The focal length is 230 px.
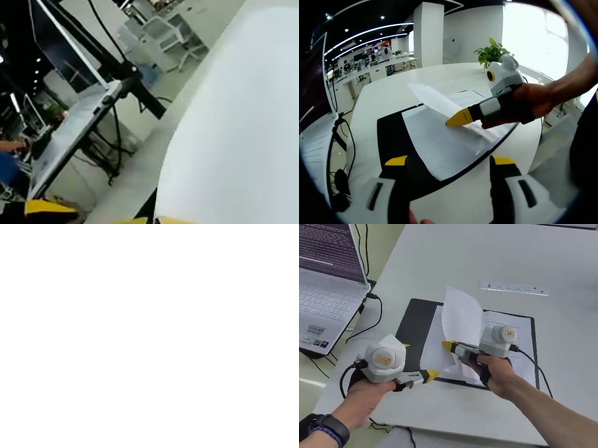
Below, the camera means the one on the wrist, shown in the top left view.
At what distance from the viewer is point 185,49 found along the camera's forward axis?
3210 mm

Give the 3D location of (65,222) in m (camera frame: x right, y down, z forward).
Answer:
(-0.074, 0.096, 0.178)

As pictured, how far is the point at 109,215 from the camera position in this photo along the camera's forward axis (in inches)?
14.02

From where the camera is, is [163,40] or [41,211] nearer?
[41,211]

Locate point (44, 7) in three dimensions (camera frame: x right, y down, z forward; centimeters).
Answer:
(-17.8, -18.1, 34.1)

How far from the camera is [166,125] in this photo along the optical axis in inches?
18.29

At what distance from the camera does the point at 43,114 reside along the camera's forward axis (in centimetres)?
123.9

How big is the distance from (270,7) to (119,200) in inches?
23.56

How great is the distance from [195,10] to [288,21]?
233.0cm

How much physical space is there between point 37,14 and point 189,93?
0.360m

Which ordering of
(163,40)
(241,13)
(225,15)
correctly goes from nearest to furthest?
(241,13) < (225,15) < (163,40)

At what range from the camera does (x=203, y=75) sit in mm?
515

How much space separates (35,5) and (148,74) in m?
3.647

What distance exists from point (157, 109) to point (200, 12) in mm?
2250

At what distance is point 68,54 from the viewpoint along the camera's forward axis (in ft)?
1.362

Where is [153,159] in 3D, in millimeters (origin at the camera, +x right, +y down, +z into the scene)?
(7, 82, 395)

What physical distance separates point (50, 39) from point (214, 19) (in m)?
2.329

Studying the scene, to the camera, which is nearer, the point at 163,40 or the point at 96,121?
the point at 96,121

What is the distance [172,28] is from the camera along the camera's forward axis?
2.955 meters

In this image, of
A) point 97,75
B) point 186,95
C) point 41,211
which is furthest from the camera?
point 186,95

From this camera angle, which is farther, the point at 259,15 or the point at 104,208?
the point at 259,15

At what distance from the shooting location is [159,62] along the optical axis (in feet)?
11.644

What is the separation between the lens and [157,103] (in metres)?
0.594
